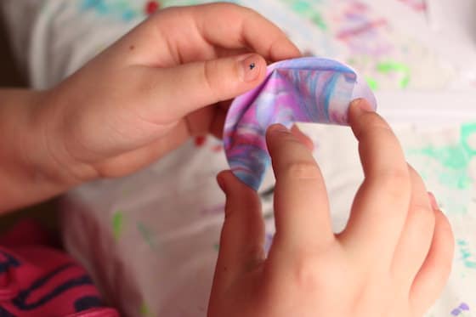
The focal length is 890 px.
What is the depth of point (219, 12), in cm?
36.7
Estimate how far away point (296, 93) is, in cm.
34.1
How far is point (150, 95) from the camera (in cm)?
34.9
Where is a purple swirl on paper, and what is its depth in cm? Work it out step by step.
Position in the image: (286, 108)
Opposite edges: (225, 152), (348, 67)
Size in the image = √((348 - 225)² + (152 - 67)²) = 150 px
True size ≈ 5.8 cm
Distance = focal length × true size / size in the image = 890 × 5.8 / 150 = 34.4 cm
